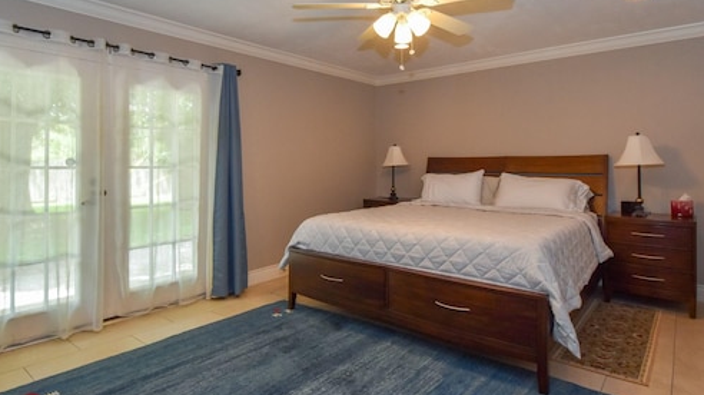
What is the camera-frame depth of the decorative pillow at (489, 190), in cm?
450.4
